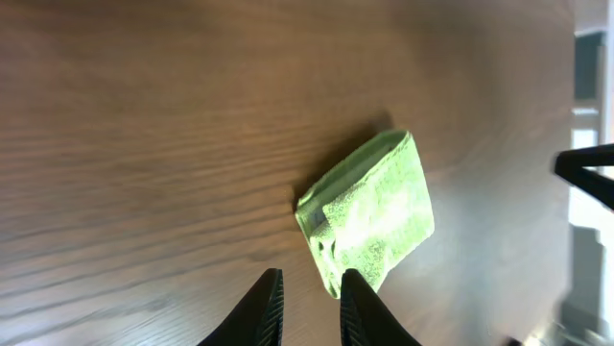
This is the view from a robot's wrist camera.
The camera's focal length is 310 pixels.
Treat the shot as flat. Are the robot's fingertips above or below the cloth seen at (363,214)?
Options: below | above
below
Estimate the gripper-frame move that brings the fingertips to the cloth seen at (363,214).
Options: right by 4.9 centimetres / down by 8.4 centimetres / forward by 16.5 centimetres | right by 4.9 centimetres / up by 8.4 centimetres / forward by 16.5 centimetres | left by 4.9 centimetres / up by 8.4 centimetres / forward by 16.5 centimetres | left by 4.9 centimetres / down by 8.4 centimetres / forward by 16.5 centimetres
right by 4.9 centimetres / down by 8.4 centimetres / forward by 16.5 centimetres
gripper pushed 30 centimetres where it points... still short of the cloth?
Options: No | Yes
No
